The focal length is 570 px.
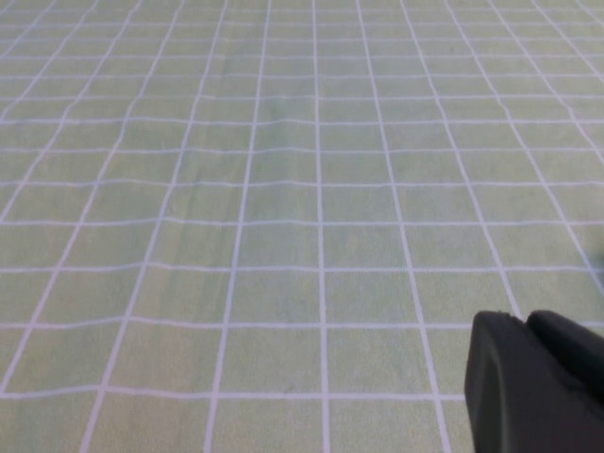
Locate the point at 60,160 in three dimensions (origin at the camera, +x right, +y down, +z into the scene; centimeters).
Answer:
(-16.5, -5.1, 39.8)

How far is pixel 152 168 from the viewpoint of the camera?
390 millimetres

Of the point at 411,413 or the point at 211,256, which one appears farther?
the point at 211,256

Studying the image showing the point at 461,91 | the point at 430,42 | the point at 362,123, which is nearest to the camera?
the point at 362,123

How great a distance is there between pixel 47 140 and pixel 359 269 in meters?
0.257

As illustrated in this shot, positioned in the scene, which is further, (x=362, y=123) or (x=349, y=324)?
(x=362, y=123)

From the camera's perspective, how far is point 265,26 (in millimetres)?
582

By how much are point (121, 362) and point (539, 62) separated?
17.20 inches

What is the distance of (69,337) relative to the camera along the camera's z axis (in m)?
0.279

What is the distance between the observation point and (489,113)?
441 mm

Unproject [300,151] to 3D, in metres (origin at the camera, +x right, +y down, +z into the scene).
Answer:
(0.001, -0.059, 0.405)

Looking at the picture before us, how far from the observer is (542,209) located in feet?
1.150

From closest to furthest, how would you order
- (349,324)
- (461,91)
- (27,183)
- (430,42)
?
(349,324), (27,183), (461,91), (430,42)

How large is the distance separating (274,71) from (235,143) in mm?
123

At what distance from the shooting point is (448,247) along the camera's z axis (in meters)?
0.324

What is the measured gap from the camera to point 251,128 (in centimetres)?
43.0

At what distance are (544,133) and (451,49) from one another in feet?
0.516

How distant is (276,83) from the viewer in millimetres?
485

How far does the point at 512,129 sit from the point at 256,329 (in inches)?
10.24

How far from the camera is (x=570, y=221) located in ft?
1.120

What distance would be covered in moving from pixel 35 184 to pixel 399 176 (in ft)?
0.789

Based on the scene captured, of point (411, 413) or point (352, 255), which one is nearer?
point (411, 413)

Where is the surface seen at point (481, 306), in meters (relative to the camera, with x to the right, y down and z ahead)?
(0.093, 0.036, 0.290)
